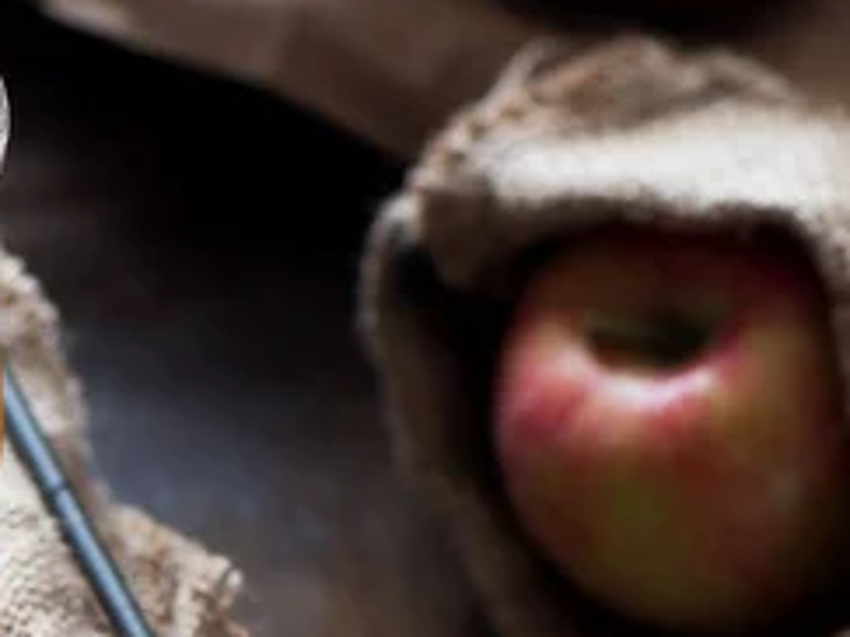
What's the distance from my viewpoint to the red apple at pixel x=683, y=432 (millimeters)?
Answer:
Looks like 570 millimeters.
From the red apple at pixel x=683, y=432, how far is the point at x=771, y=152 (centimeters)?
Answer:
Close to 5.2 centimeters.
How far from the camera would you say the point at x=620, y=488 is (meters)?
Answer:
Roughly 0.576 meters.
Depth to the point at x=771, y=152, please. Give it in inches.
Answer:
Somewhere near 23.1 inches.
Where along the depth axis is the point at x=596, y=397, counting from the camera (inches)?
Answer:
Its depth is about 22.8 inches.
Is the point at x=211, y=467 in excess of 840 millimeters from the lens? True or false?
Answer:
False.
